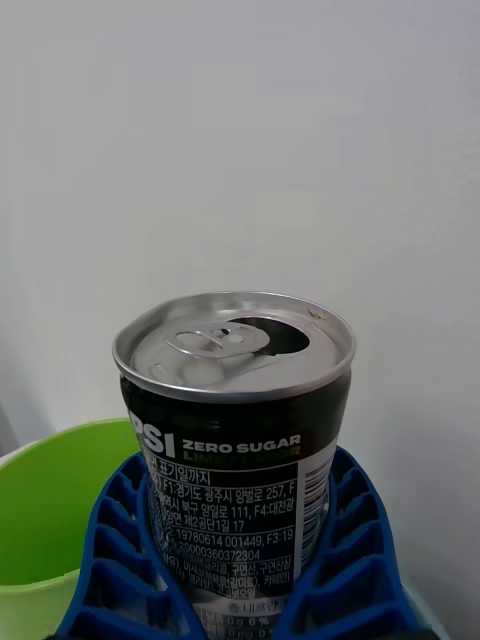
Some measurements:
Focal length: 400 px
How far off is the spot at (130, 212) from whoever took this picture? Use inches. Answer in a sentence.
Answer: From the lens, the spot at (130, 212) is about 12.5 inches away.
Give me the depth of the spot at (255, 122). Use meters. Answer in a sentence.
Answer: The estimated depth of the spot at (255, 122) from the camera is 0.213 meters.
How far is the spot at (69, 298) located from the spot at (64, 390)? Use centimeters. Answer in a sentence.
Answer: A string stretched from the spot at (69, 298) to the spot at (64, 390) would measure 21.0 centimeters.
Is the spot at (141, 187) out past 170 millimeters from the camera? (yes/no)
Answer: yes
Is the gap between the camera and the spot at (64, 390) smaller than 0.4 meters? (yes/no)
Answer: no
